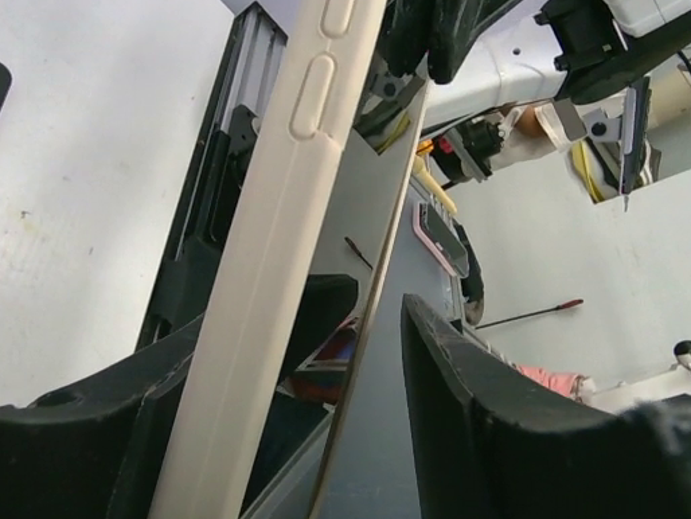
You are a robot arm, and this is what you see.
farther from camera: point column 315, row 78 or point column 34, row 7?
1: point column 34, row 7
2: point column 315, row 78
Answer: 1
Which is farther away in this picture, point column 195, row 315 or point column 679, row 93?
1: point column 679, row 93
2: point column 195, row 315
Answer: 1
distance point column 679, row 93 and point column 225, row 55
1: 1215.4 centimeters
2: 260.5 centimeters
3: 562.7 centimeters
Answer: 2
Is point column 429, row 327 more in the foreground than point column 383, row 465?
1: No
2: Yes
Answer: 2
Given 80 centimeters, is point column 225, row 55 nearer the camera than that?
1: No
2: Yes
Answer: 2
